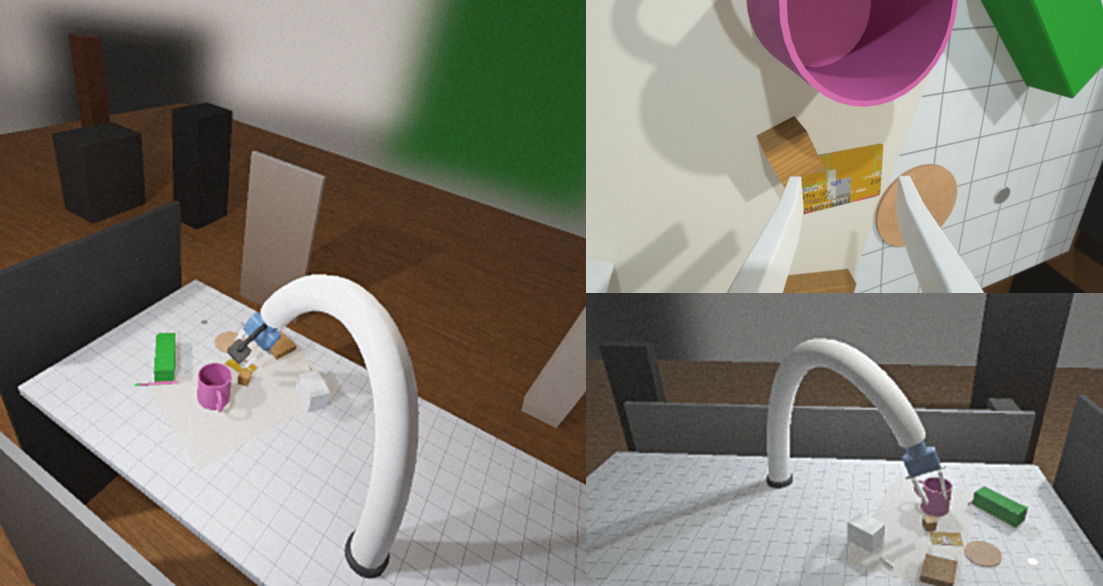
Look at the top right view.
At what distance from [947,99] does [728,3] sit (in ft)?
0.639

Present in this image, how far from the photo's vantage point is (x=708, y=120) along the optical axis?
0.215 m

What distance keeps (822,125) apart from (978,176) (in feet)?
0.647

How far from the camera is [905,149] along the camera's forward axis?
0.297 meters

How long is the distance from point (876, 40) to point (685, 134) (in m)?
0.140

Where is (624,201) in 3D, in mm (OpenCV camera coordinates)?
(-147, 37, 214)

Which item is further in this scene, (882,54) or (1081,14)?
(1081,14)

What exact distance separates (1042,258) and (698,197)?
0.493m

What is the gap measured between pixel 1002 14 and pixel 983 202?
210 mm

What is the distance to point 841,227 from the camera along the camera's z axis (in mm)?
303

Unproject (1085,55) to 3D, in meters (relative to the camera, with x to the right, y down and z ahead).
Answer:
(0.196, -0.074, 0.267)

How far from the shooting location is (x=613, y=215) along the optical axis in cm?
21.5

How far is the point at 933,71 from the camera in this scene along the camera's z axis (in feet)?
0.898

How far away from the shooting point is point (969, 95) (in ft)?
0.987

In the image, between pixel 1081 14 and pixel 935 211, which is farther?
pixel 935 211

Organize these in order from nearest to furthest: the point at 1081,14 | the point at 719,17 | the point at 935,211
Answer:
the point at 719,17 < the point at 1081,14 < the point at 935,211

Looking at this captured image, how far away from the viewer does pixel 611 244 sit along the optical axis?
0.223m

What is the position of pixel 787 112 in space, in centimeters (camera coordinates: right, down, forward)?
(-4.2, -2.5, 23.5)

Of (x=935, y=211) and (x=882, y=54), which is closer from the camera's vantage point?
(x=882, y=54)

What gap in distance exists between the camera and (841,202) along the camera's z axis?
289mm

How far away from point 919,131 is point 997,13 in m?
0.113

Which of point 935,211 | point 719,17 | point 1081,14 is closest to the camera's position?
point 719,17

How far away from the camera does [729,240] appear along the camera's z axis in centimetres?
26.0
